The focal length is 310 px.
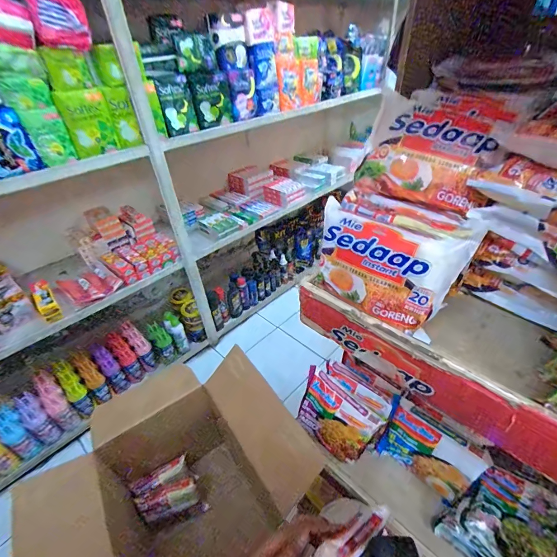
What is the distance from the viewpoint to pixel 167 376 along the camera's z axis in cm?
76.8

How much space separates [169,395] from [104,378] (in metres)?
0.629

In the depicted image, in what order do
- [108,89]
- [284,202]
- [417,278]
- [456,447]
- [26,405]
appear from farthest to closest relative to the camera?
[284,202] → [26,405] → [108,89] → [456,447] → [417,278]

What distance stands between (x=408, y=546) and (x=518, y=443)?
26.6cm

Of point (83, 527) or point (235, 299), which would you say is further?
point (235, 299)

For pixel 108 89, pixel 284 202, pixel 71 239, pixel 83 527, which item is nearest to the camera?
pixel 83 527

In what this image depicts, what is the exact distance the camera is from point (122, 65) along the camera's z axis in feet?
2.591

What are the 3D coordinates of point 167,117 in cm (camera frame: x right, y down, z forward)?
(-33.7, -48.8, 93.1)

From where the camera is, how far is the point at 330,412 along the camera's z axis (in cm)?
56.6

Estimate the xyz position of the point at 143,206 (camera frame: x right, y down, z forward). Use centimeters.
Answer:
(-60.2, -32.3, 137.8)

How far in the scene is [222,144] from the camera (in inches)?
57.42

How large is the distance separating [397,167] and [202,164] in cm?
125.6

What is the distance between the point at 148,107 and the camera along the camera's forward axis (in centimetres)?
88.4

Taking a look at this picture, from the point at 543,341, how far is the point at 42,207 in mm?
1219

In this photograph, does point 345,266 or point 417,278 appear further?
point 345,266

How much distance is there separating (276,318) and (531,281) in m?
1.308

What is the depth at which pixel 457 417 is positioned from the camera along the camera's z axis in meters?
0.529

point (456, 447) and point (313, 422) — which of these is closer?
point (456, 447)

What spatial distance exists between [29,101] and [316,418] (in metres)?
0.945

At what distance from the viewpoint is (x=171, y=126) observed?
3.097ft

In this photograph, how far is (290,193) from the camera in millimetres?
1489

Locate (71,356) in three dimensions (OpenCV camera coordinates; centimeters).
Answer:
(-85.5, 32.4, 127.2)

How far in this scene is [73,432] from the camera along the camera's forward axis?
3.669ft
